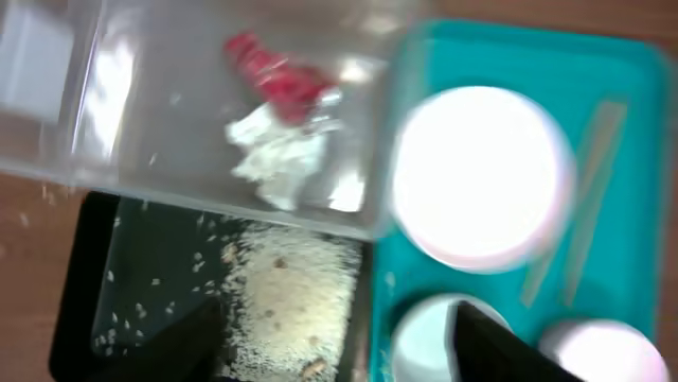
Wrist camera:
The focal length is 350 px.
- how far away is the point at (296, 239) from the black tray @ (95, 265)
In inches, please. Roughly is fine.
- I'd say 8 inches.
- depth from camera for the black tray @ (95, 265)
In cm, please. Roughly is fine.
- Roughly 32 centimetres from the viewpoint.
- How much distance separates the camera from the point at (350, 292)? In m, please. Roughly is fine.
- It's about 0.35 metres away.
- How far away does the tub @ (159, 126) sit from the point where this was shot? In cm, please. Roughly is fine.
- Around 33 centimetres.
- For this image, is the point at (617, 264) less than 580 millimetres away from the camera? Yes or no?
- Yes
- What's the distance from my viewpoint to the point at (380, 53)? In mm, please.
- The depth is 337 millimetres.
